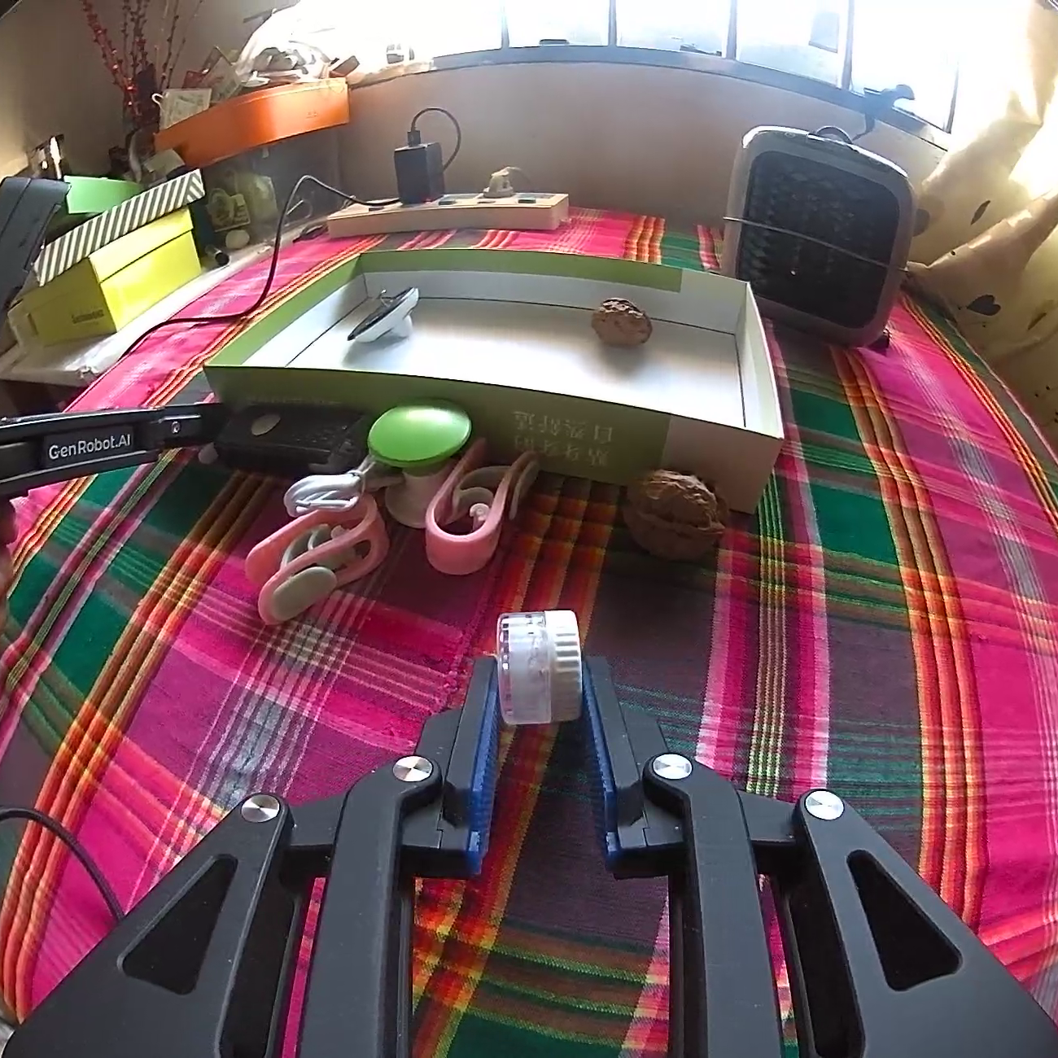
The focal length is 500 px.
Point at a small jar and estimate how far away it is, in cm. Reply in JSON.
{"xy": [538, 664], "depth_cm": 10.4}
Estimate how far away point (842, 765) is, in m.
0.11
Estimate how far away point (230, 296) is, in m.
0.34
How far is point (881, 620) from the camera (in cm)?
13.6
